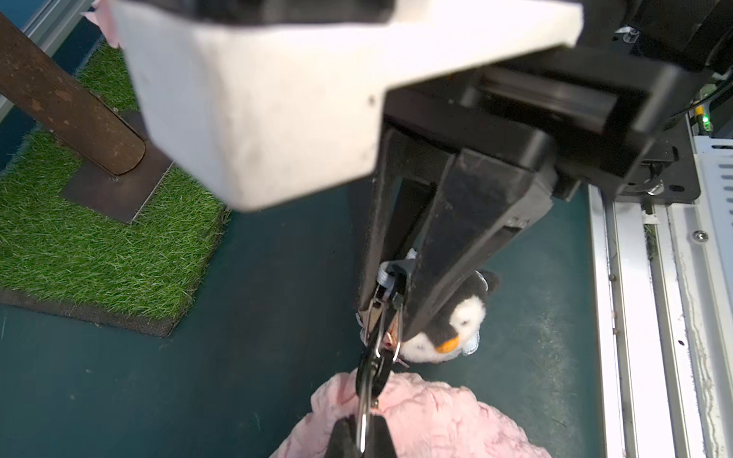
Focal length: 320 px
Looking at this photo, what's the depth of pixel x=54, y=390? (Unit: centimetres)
~29.3 centimetres
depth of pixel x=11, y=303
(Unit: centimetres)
~33.7 centimetres
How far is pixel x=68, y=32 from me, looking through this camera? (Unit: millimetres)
~452 millimetres
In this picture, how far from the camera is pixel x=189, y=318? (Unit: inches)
~11.9 inches
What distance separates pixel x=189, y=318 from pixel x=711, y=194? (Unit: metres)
~0.477 metres
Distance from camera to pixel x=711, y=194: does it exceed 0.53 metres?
No
